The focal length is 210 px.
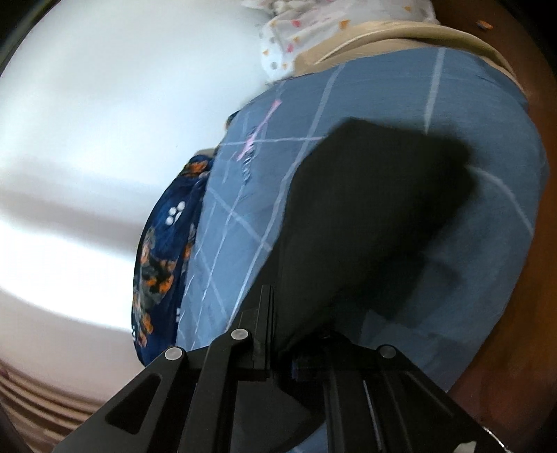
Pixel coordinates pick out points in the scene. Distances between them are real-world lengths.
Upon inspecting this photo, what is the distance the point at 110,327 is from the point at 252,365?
38.13 inches

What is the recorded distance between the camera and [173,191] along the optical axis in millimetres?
583

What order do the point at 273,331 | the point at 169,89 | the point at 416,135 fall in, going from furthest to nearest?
the point at 169,89 > the point at 416,135 > the point at 273,331

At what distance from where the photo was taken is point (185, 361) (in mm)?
62

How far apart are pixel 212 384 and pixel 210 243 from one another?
37.7 centimetres

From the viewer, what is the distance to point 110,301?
0.617 m

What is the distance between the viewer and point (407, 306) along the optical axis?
0.100 m

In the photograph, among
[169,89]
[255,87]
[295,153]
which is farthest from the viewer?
[255,87]

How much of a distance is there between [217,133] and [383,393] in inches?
28.79

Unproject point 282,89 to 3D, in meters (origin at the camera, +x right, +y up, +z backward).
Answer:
(0.009, 0.238, -0.286)

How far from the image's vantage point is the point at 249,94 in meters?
0.616

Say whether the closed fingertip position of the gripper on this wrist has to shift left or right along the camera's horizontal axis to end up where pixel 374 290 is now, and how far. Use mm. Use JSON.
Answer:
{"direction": "right", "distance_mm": 58}

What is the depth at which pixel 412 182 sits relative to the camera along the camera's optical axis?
0.092 meters

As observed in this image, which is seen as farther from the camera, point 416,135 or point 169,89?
point 169,89

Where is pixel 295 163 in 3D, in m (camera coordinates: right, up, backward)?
(0.019, 0.075, -0.212)

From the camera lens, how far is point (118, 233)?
0.576 m

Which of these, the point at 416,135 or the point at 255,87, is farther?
the point at 255,87

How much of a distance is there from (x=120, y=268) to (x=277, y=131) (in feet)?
2.315

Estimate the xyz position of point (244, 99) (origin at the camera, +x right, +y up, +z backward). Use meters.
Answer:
(-0.112, 0.467, -0.617)

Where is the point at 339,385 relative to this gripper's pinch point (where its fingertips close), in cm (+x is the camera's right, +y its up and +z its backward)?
(1.6, -0.6, 8.1)

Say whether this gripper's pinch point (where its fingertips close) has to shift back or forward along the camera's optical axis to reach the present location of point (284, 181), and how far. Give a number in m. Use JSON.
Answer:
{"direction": "forward", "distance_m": 0.094}

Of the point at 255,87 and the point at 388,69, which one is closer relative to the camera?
the point at 388,69

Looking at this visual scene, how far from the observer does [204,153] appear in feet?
2.039

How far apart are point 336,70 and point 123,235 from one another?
0.735 meters

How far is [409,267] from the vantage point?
0.103 m

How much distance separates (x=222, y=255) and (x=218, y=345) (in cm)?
27.9

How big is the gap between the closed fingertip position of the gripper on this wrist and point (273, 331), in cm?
5.1
